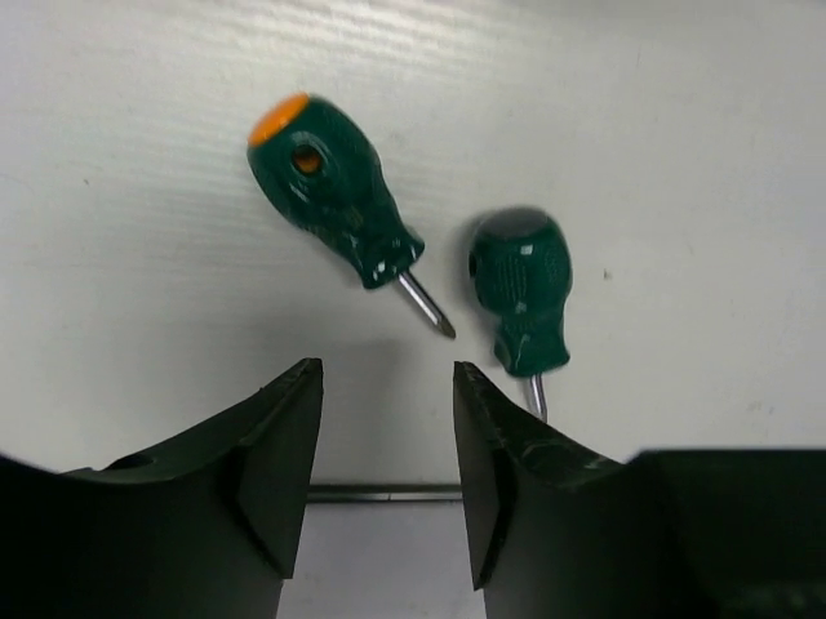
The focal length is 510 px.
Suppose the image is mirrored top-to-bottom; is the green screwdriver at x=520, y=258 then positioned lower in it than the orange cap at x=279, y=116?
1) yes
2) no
2

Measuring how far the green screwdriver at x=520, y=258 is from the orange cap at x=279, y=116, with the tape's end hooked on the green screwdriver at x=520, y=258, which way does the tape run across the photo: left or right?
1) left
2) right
1

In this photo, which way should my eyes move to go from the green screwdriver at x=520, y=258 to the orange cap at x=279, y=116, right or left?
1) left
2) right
1

